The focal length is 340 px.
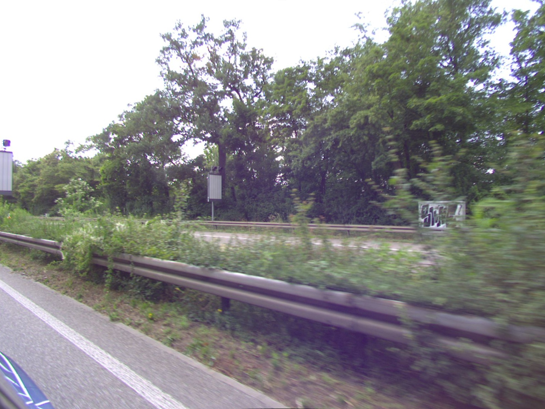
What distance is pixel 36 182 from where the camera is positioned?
6232 centimetres

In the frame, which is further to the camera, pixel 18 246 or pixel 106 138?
pixel 106 138

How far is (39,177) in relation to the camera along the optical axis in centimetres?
6289

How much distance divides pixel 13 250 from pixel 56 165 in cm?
5606

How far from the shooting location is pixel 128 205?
148 ft

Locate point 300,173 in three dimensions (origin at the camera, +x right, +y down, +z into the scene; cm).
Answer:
(210, -217, 2479)

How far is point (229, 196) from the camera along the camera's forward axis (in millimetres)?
32294

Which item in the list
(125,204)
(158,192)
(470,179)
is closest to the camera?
(470,179)

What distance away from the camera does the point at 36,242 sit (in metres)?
9.60

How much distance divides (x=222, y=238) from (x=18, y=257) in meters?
7.49

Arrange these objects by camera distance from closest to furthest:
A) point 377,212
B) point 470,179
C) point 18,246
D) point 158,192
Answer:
point 18,246
point 470,179
point 377,212
point 158,192

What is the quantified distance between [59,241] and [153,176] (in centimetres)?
3357

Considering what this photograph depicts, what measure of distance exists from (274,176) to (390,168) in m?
9.20

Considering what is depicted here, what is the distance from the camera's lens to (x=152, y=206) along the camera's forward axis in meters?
42.2

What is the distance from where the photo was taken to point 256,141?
2899 cm

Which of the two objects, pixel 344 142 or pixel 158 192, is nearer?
pixel 344 142

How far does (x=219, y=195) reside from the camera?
2980 centimetres

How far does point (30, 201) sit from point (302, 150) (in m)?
66.9

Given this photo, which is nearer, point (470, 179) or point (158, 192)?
point (470, 179)

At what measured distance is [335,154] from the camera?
2063 centimetres

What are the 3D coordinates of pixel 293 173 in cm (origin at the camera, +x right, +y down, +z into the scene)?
(163, -223, 2559)

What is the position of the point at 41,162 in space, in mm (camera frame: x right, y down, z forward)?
(-49954, -8977, 75602)

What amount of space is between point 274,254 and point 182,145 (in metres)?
21.5
